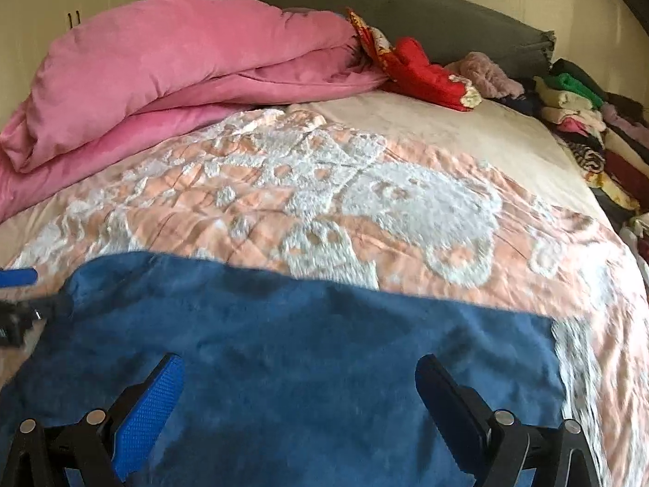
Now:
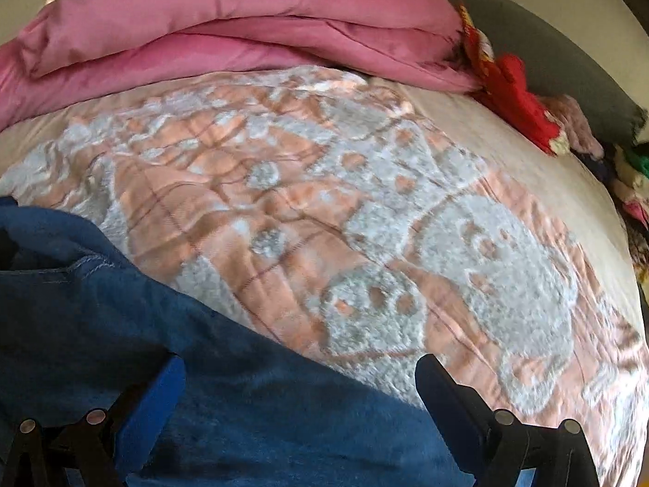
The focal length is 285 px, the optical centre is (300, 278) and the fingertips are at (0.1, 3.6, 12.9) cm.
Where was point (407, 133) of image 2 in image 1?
[317, 139]
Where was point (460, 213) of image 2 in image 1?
[370, 178]
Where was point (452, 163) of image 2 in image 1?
[358, 147]
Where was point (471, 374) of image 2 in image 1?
[400, 267]
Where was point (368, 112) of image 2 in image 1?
[286, 134]
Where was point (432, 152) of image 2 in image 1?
[340, 145]
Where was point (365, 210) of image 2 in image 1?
[295, 196]
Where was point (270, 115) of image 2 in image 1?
[218, 158]
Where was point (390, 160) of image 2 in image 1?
[309, 162]
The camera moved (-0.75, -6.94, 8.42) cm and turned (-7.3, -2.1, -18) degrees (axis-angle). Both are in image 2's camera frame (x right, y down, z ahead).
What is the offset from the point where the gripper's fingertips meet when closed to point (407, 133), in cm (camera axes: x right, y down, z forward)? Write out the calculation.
In image 1: (317, 139)
Lens distortion: too large to triangulate
Estimated depth ≈ 25.9 cm
Right of the camera ≈ 11.4 cm
Down from the camera ≈ -15.4 cm
From the fingertips = (right, down, depth) - fingertips = (11.4, -15.4, 25.9) - (0.1, 3.6, 12.9) = (11.3, -19.0, 13.0) cm
Between the fingers? no
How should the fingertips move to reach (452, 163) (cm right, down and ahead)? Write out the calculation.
In image 1: (358, 147)
Lens distortion: too large to triangulate
Estimated depth ≈ 25.5 cm
Right of the camera ≈ 16.3 cm
Down from the camera ≈ -12.3 cm
From the fingertips = (right, down, depth) - fingertips = (16.3, -12.3, 25.5) - (0.1, 3.6, 12.9) = (16.2, -15.9, 12.6) cm
Between the fingers? no
